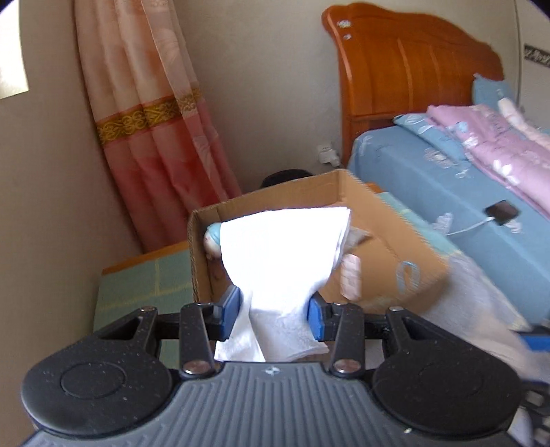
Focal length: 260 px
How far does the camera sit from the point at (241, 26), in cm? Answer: 79.1
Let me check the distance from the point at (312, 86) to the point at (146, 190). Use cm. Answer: 86.2
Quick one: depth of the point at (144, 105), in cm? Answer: 53.2
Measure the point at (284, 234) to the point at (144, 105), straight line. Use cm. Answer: 60.0
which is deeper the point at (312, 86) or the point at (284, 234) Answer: point at (312, 86)
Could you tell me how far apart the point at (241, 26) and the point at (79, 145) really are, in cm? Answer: 79.9
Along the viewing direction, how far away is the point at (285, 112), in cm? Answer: 107.4
